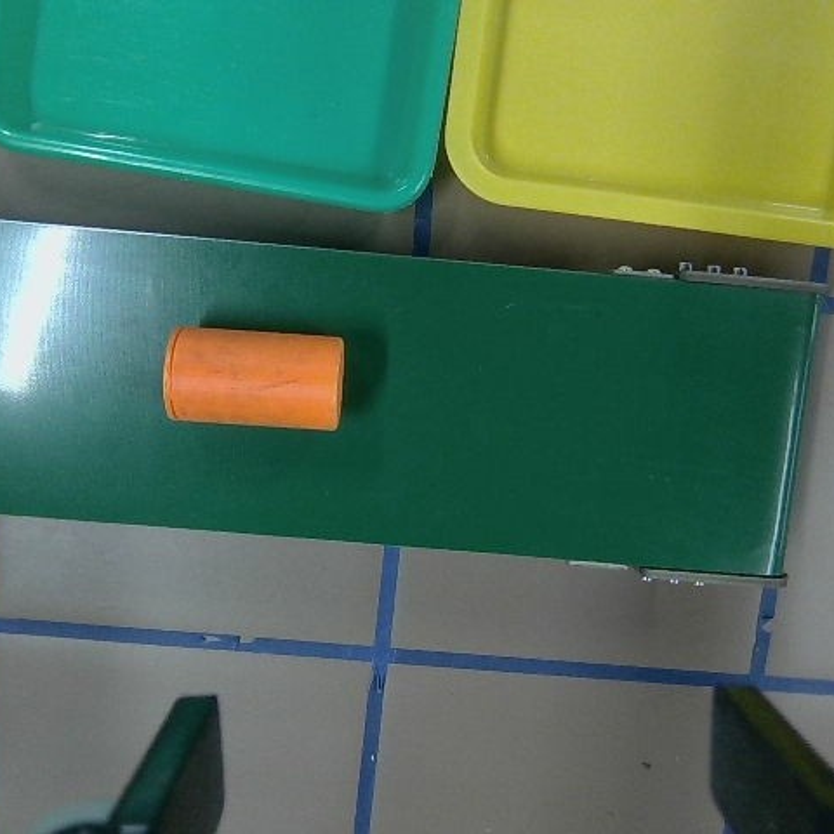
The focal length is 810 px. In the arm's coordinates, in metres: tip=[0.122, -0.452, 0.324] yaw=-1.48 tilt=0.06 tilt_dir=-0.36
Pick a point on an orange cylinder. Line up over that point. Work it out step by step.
Orange cylinder: pixel (245, 377)
Going straight down, the gripper lands at: (414, 497)
Gap right in the image ≈ -0.078 m
Gap up in the image ≈ 0.064 m
Image right, in the arm's axes = (cos(yaw), sin(yaw)) = (cos(-1.48), sin(-1.48)) = (0.091, -0.996)
Image up, in the arm's axes = (-sin(yaw), cos(yaw)) = (0.996, 0.091)
Move = gap right × image right + gap up × image up = -0.078 × (0.091, -0.996) + 0.064 × (0.996, 0.091) = (0.057, 0.084) m
Target = tip + move = (0.122, -0.452) + (0.057, 0.084) = (0.179, -0.368) m
Length of the move = √(0.057² + 0.084²) = 0.102 m
Lined up to begin with (within 0.02 m)? 0.102 ≥ 0.02, so no
